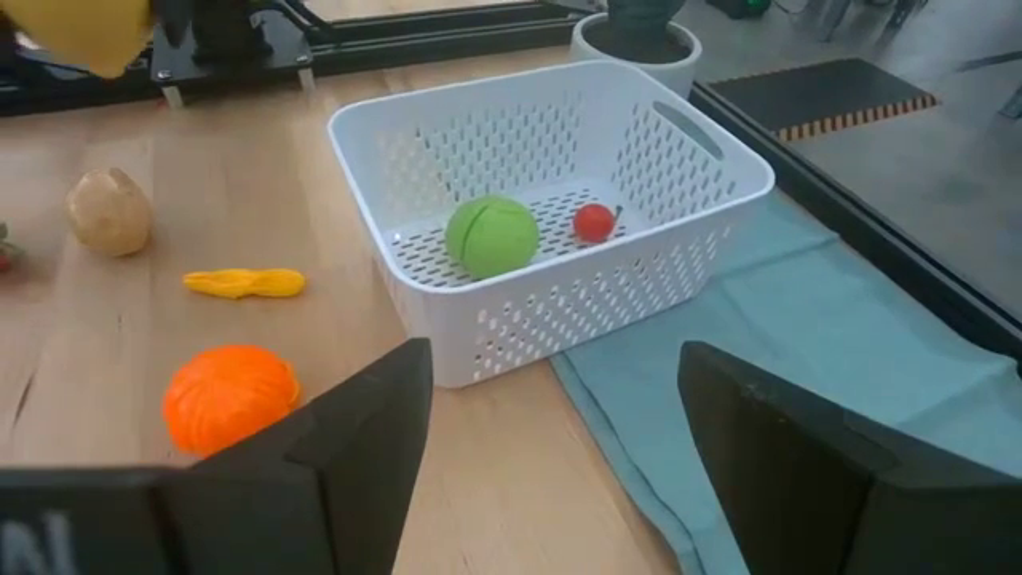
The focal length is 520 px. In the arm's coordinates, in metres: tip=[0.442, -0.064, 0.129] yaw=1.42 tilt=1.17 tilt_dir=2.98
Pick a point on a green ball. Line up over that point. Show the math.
Green ball: at (492, 233)
Going straight down, the gripper lands: below the image
Gap right in the image ~ -0.018 m
Gap up in the image ~ 0.159 m
Image right, in the arm's axes = (cos(yaw), sin(yaw)) = (cos(1.42), sin(1.42)) = (0.150, 0.989)
Image up, in the arm's axes = (-sin(yaw), cos(yaw)) = (-0.989, 0.150)
Move = gap right * image right + gap up * image up = -0.018 * (0.150, 0.989) + 0.159 * (-0.989, 0.150) = (-0.160, 0.006) m
Goal = tip + move = (0.442, -0.064) + (-0.160, 0.006) = (0.282, -0.058) m
Distance to move = sqrt((-0.160)**2 + 0.006**2) = 0.160 m
Lined up before the move (within 0.02 m)? 0.160 >= 0.02, so no
